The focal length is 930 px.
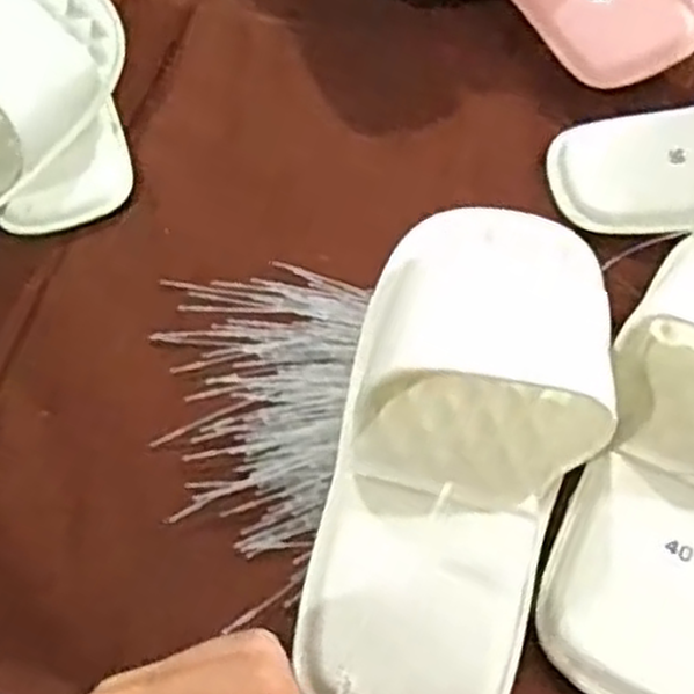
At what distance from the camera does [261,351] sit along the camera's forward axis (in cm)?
42.7

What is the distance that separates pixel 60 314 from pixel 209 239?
8.5 cm

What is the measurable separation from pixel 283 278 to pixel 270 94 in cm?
12.8

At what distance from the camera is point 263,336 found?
1.418 feet

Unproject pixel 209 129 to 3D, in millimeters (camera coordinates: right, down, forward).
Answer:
(-77, -121, 510)

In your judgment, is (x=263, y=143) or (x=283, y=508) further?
(x=263, y=143)

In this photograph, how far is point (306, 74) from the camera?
1.735ft

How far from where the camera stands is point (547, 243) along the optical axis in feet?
1.475

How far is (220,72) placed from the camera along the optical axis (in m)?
0.532

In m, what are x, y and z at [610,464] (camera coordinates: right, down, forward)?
(0.107, 0.048, 0.393)

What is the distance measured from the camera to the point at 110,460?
395 millimetres

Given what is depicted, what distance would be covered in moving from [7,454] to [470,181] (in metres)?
0.274

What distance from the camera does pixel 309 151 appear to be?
50.2cm

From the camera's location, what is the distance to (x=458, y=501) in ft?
1.257

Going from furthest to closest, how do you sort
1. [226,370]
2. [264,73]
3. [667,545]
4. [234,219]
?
1. [264,73]
2. [234,219]
3. [226,370]
4. [667,545]

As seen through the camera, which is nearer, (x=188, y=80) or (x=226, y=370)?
(x=226, y=370)

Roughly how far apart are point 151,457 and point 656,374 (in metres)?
0.220

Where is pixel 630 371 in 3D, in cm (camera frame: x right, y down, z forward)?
(12.2, 1.0, 41.4)

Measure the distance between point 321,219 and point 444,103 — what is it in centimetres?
10.3

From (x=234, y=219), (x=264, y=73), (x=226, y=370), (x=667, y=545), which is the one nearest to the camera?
(x=667, y=545)

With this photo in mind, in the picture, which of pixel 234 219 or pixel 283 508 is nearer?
pixel 283 508

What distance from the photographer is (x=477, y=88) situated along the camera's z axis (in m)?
0.525

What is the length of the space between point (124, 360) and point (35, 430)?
5.0 centimetres
